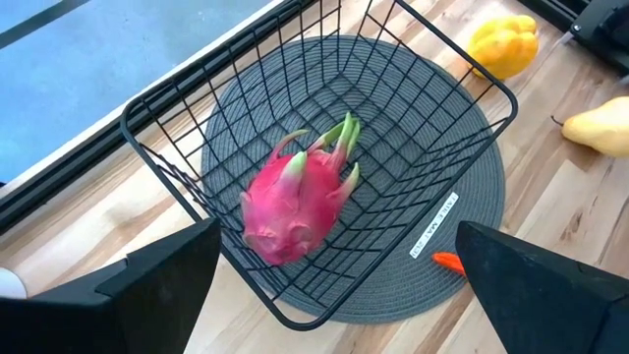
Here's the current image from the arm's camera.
Estimate the camera's range to the spot at pixel [389, 207]. Give it in feet. Return JSON. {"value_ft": 1.2}
Find the real distance, not the image one, between the spot at pixel [32, 123] and the spot at pixel [501, 214]. Give it in feet. Return JSON. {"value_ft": 5.8}
Give me the depth of the spot at pixel [52, 125]. Give it in feet. Return JSON. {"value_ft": 4.5}
Which is the closer of the two, the spot at pixel [501, 214] or the spot at pixel [417, 326]? Return JSON. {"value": "spot at pixel [417, 326]"}
Would you say the spot at pixel [32, 123] lies more than 8.8 feet from where the camera is? Return JSON. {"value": false}
Please verify whether the lens is less than 8 feet from the spot at pixel [68, 28]. Return JSON. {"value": true}
How far does the spot at pixel [216, 33] lie from the point of view of this shot, in feet? Return JSON. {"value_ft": 5.3}
How far is it from the spot at pixel [417, 326] over to the spot at pixel [52, 125], in feet? Return JSON. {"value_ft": 5.5}
